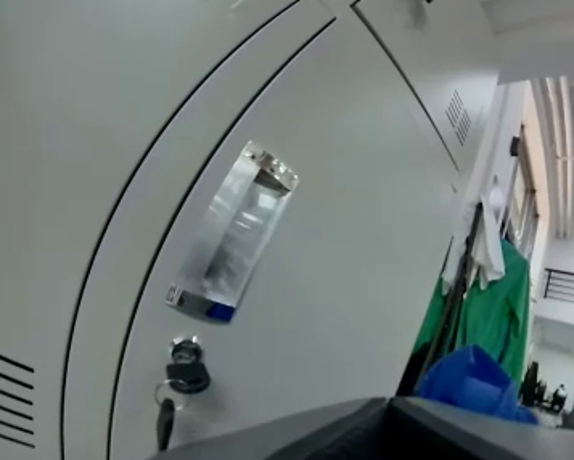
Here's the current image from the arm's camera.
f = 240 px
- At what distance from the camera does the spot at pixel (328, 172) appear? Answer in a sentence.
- I'd say 19.6 cm.
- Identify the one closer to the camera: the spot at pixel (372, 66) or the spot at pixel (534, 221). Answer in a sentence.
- The spot at pixel (372, 66) is closer.
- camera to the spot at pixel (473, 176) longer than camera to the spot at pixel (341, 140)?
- yes
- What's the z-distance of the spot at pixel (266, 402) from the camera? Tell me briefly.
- 17.1 cm.
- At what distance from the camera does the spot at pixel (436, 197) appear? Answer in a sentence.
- Its depth is about 26.7 cm.
